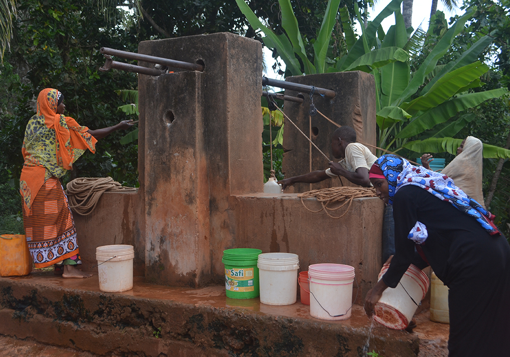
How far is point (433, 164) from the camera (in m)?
5.680
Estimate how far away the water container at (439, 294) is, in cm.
355.3
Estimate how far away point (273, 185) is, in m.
5.082
